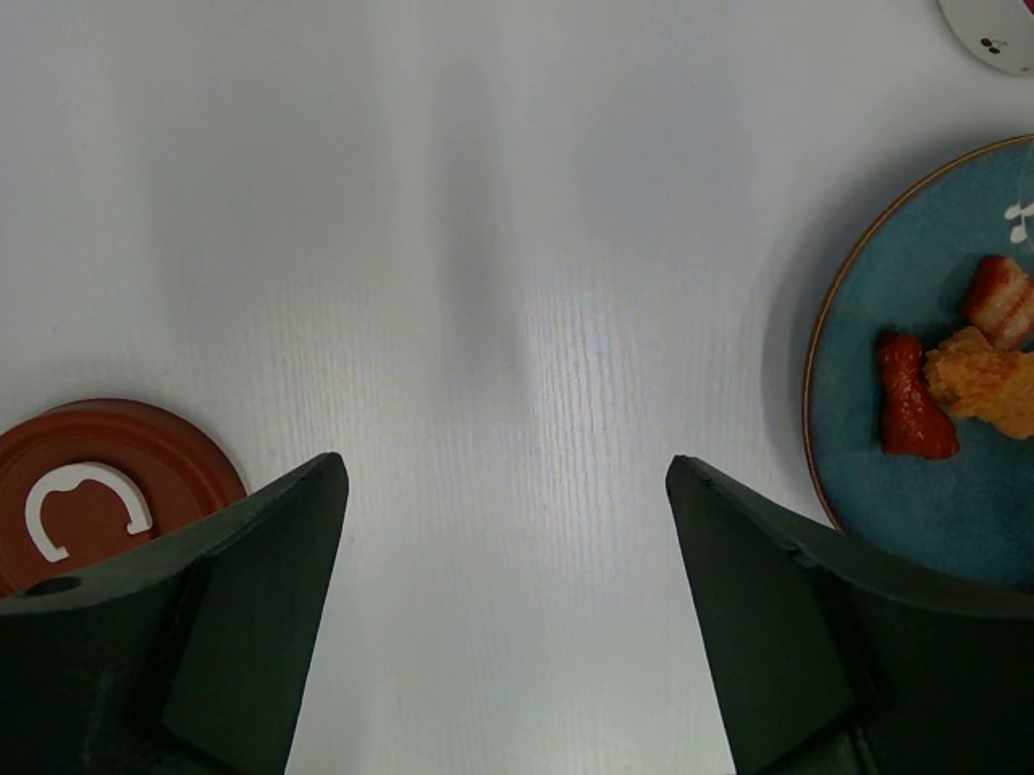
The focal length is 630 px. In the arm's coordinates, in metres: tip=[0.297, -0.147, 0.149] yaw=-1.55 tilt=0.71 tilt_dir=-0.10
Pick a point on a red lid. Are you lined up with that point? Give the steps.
Red lid: at (97, 486)
Spot straight below the gripper: (481, 387)
Offset right in the image ~ -0.162 m
Offset up in the image ~ -0.041 m
Image right, in the arm's axes = (cos(yaw), sin(yaw)) = (cos(-1.55), sin(-1.55)) = (0.021, -1.000)
Image up, in the arm's axes = (-sin(yaw), cos(yaw)) = (1.000, 0.021)
Move = offset right * image right + offset up * image up = -0.162 * (0.021, -1.000) + (-0.041) * (1.000, 0.021) = (-0.044, 0.161) m
New position = tip + move = (0.297, -0.147) + (-0.044, 0.161) = (0.253, 0.014) m
Distance to move = sqrt((-0.044)**2 + 0.161**2) = 0.167 m
Lined up (within 0.02 m)? 0.167 >= 0.02, so no
